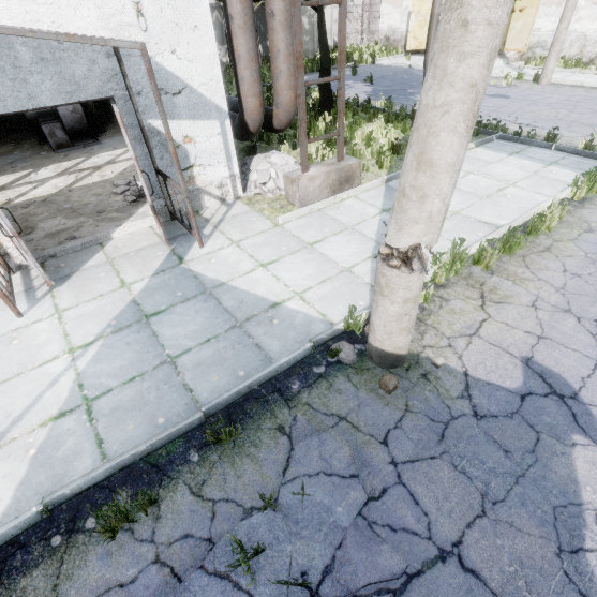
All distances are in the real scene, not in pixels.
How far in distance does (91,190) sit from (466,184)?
9001 mm

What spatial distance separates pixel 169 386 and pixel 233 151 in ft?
17.8

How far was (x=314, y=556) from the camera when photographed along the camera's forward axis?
106 inches

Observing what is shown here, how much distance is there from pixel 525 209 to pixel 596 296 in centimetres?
254

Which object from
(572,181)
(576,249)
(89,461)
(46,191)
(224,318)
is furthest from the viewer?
(46,191)

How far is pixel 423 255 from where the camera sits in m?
3.32

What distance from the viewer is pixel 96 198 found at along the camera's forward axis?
824 cm

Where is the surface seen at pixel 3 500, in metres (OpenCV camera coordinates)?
(-2.74, 1.88, 3.22)

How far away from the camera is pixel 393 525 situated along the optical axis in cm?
281

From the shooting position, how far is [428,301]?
4.92 meters

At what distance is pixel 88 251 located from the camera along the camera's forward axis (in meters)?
6.63

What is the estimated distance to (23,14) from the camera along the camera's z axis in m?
4.90

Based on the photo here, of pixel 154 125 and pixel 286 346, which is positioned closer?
pixel 286 346

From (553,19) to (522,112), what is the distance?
12708 millimetres

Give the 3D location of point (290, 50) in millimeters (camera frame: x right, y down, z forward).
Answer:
(-148, -5358, 7643)

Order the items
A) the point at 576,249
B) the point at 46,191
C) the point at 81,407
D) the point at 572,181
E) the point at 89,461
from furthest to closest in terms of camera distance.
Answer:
the point at 46,191 → the point at 572,181 → the point at 576,249 → the point at 81,407 → the point at 89,461

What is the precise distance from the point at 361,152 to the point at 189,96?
5167 millimetres

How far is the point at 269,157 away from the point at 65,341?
19.9 feet

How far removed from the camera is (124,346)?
4.64 m

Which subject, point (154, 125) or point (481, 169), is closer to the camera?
point (154, 125)

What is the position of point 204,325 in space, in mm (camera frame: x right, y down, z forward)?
(-1318, 386, 4857)

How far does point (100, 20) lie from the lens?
5.37 metres

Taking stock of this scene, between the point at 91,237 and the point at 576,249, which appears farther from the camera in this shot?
the point at 91,237
